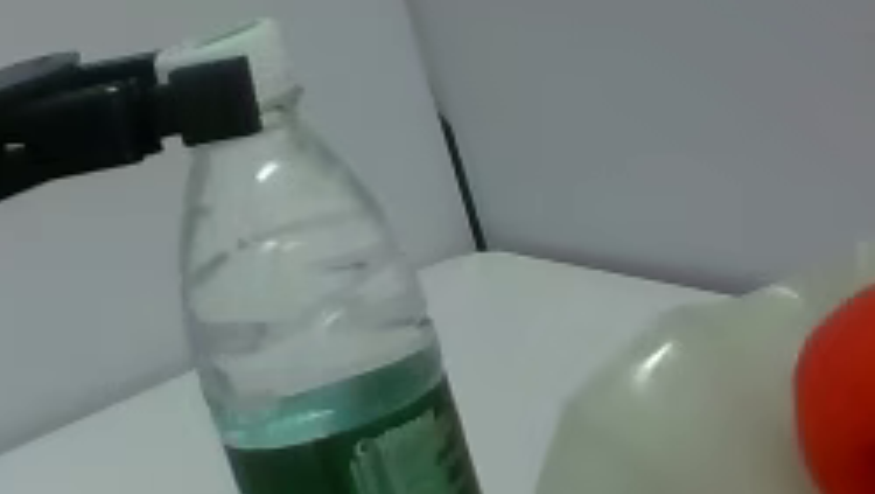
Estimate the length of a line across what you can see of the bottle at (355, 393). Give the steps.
Real span: about 6.0 cm
Endpoints: (223, 438), (442, 365)
Span in the image = sqrt((442 - 223)^2 + (438 - 365)^2) = 231 px
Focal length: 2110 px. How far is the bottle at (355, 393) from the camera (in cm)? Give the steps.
Depth = focal length * real span / span in the image = 2110 * 6.0 / 231 = 54.8 cm
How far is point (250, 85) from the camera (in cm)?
52.5
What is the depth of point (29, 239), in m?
0.950
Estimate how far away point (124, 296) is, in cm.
97.3
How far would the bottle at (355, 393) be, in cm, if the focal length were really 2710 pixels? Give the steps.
Depth = focal length * real span / span in the image = 2710 * 6.0 / 231 = 70.4 cm
